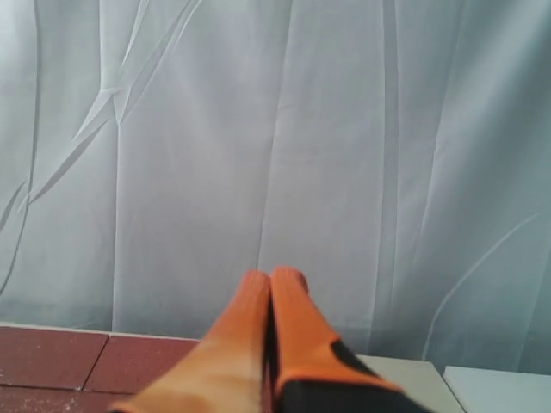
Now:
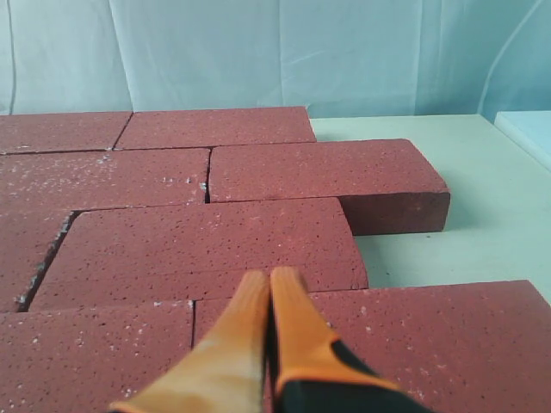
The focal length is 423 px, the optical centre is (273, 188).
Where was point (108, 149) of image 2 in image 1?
[78, 389]
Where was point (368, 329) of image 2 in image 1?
out of view
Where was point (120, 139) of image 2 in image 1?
[91, 376]
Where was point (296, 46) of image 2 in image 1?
hidden
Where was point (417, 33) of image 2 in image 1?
[374, 282]
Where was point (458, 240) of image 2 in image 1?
out of view
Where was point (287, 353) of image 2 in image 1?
on the gripper
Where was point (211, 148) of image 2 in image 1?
hidden
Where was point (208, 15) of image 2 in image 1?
[196, 246]
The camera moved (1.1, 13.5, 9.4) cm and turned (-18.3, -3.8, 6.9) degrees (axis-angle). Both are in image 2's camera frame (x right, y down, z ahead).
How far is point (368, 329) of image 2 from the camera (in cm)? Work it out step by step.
Match in image 1: out of view, so can't triangulate
Depth: about 27.0 cm
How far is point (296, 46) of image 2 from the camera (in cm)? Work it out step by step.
Match in image 1: hidden, so can't triangulate
Depth: about 66.1 cm
